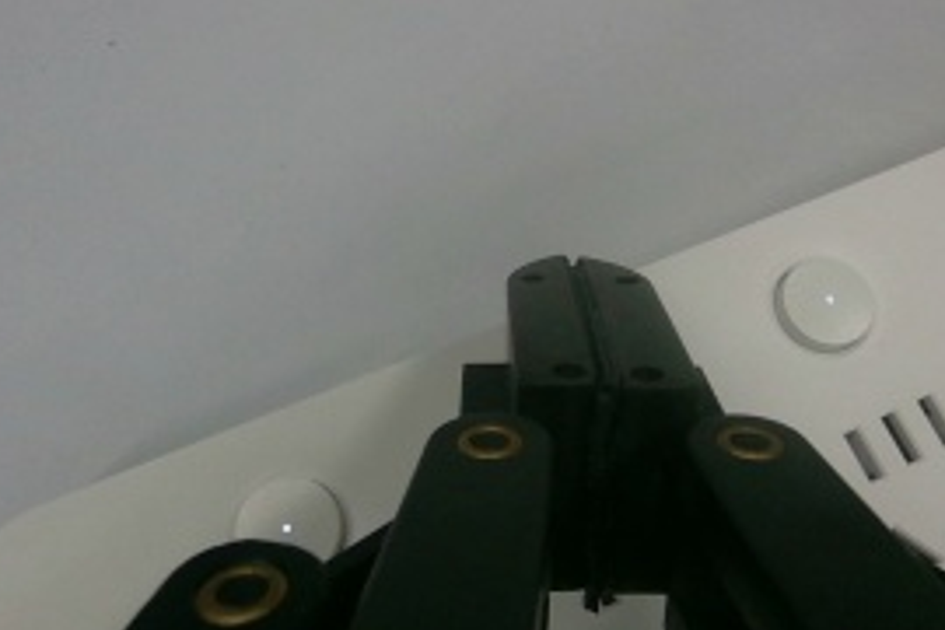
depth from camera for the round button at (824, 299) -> roughly 11.5cm
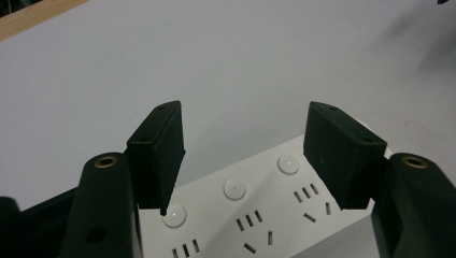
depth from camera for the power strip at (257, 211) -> roughly 15.0cm
